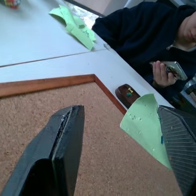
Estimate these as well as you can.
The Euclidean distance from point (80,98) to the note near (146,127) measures 16.1 centimetres.
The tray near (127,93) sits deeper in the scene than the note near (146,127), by 27.7 centimetres.
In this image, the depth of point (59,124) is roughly 7.3 centimetres.
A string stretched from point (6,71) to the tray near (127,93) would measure 25.7 centimetres.
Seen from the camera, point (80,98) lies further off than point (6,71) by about 3.7 centimetres.
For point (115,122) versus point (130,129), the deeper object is point (115,122).
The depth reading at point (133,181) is 20.3 centimetres.
